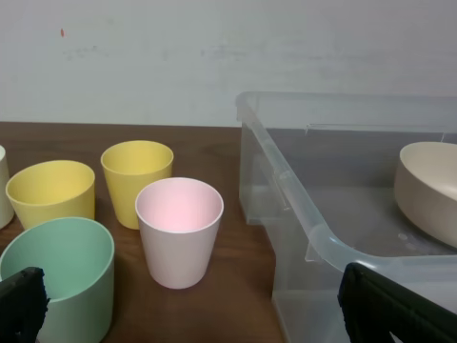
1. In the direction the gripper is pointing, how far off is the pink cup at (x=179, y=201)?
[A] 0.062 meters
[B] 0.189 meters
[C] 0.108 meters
B
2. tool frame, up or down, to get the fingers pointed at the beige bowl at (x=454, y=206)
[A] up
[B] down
B
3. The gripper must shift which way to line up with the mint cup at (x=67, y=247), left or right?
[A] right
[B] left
B
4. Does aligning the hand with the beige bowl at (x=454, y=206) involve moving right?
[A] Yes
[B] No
A
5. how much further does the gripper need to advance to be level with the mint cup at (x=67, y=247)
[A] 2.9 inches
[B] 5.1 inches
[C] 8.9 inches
B
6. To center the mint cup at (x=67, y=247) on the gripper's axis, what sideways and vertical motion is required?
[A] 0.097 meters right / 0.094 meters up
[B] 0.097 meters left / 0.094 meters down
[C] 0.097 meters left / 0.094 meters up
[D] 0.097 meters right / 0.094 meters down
B
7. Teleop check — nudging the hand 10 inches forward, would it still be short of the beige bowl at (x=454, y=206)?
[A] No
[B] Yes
A
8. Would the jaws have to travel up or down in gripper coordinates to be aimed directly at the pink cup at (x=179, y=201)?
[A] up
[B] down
B
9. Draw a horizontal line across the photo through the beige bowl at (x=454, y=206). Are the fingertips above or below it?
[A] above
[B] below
B
